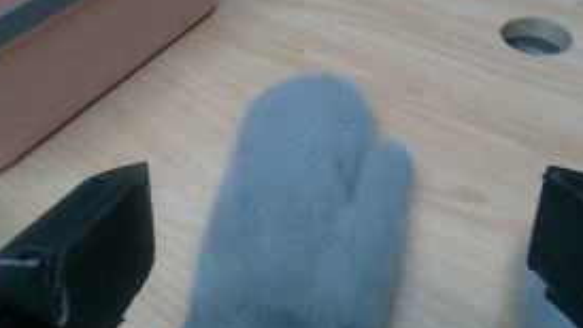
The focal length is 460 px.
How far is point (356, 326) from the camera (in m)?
0.186
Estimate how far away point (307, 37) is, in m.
0.366
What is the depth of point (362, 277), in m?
0.199
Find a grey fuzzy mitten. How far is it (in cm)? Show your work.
Location: (296, 273)
Opposite edges: (206, 238), (390, 298)
Apparent size = √((390 − 206)² + (298 − 238)²) = 194 px
Actual size ≈ 8.8 cm
Depth = focal length × actual size / apparent size = 460 × 8.8 / 194 = 20.9 cm
